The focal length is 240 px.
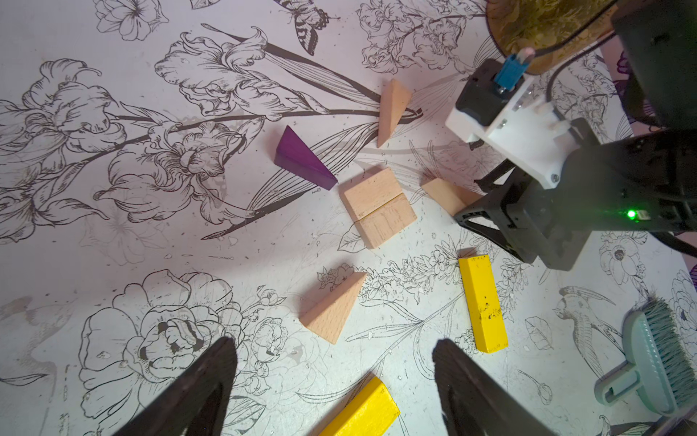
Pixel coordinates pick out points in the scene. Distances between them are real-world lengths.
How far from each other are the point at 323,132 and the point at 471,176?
0.194 metres

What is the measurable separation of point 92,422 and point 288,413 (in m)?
0.130

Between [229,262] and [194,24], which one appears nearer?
[229,262]

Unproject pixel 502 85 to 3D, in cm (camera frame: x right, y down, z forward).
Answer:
(12.4, -9.0, 18.2)

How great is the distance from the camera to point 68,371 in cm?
16.3

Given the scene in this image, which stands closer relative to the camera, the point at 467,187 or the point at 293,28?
the point at 293,28

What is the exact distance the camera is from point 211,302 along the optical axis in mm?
196

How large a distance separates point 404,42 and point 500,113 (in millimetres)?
200

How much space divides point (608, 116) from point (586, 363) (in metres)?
0.405

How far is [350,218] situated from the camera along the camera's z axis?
0.809 feet

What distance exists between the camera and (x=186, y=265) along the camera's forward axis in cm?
19.6

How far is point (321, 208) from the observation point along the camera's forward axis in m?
0.239

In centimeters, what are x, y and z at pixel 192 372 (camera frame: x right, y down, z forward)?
(-4.4, 4.6, 7.5)

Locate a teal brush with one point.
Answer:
(656,358)

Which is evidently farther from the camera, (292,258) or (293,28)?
(293,28)

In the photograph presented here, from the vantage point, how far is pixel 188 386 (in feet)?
0.228

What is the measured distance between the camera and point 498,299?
0.930ft

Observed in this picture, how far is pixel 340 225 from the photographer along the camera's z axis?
0.794 ft
